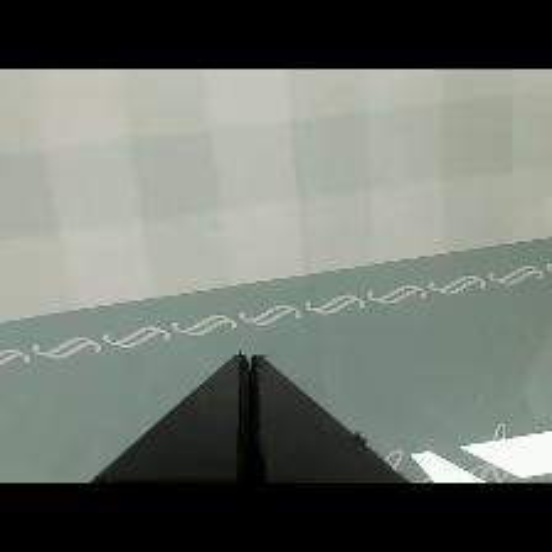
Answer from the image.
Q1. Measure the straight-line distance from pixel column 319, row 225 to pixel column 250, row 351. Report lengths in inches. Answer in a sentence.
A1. The direct distance between pixel column 319, row 225 and pixel column 250, row 351 works out to 3.0 in.

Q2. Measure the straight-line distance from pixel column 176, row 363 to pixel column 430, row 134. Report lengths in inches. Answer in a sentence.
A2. The direct distance between pixel column 176, row 363 and pixel column 430, row 134 works out to 7.0 in.

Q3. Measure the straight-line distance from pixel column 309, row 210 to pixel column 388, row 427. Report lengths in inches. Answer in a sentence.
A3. The direct distance between pixel column 309, row 210 and pixel column 388, row 427 works out to 5.2 in.

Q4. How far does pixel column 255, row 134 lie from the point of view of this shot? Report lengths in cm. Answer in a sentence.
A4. The distance between the lens and pixel column 255, row 134 is 29.3 cm.

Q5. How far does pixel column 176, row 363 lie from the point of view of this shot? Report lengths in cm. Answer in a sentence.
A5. From the lens, pixel column 176, row 363 is about 30.9 cm away.

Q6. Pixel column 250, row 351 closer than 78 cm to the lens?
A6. yes

